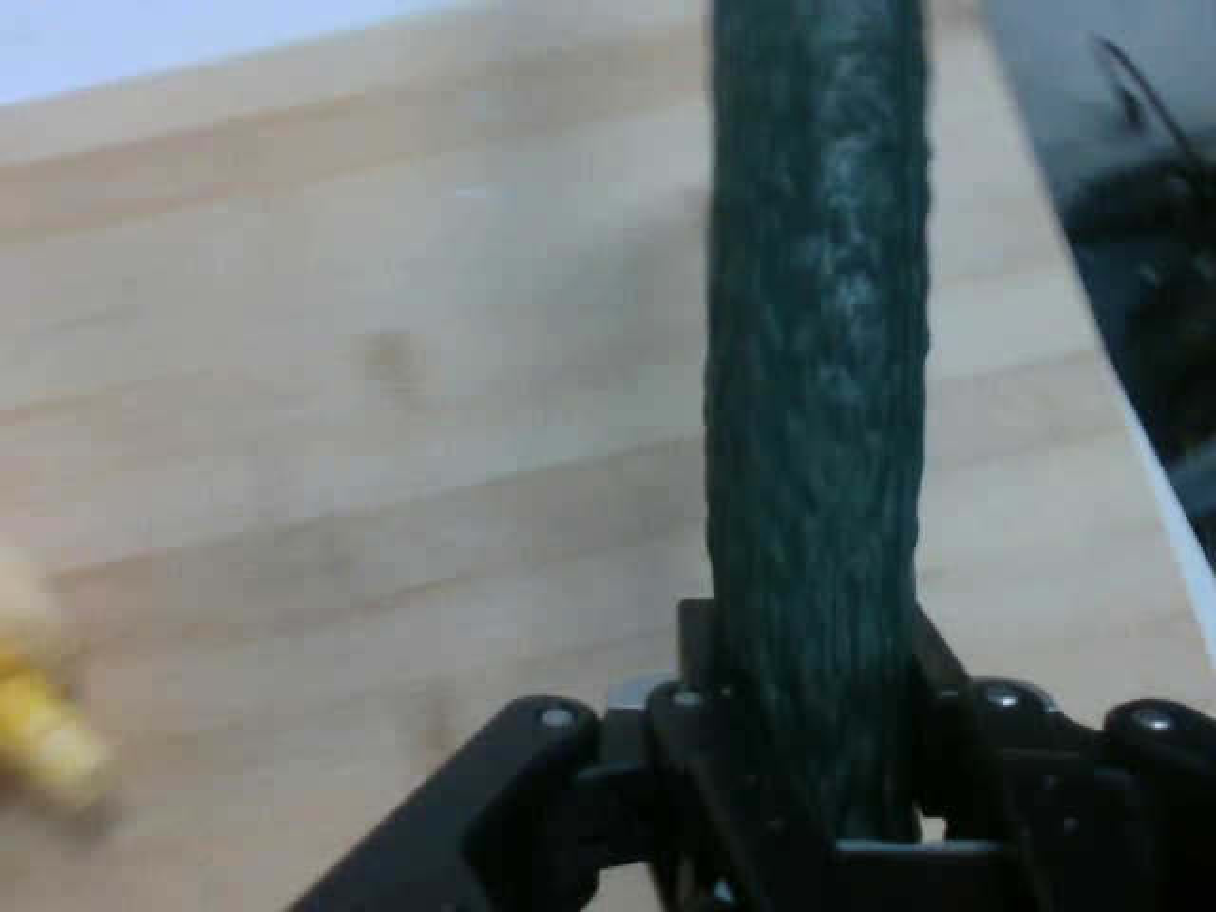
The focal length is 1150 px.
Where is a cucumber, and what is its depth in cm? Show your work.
Location: (817, 399)
Opposite edges: (705, 416), (923, 420)
Size in the image = sqrt((923 - 705)^2 + (420 - 416)^2) = 218 px
Physical size: about 2.8 cm
Distance from the camera = focal length * physical size / size in the image = 1150 * 2.8 / 218 = 14.8 cm
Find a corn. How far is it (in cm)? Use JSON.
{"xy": [42, 730], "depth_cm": 26.0}
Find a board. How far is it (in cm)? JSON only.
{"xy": [344, 420], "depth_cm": 31.0}
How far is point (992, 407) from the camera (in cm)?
31.0
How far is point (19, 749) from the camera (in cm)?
25.9
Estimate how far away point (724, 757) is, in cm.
11.7
